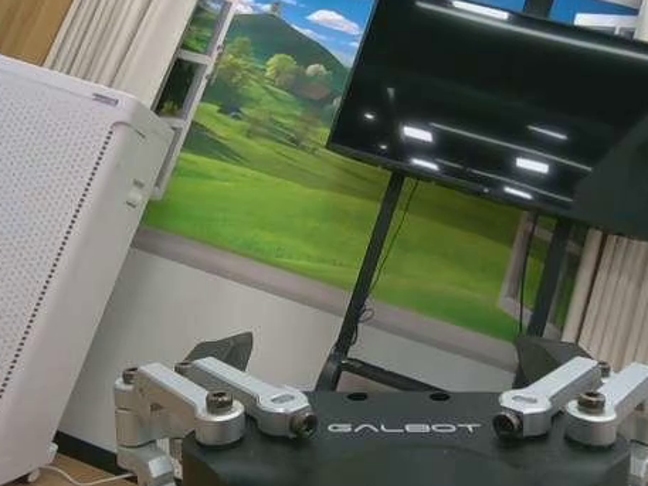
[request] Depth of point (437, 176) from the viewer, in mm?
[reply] 1550 mm
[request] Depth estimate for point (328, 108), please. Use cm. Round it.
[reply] 187 cm
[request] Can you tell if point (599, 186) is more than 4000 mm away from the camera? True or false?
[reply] false
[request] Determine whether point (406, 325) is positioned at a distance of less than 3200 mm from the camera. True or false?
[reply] true
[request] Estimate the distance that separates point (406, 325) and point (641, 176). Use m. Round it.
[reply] 0.81 m
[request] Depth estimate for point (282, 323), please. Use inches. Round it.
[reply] 71 in
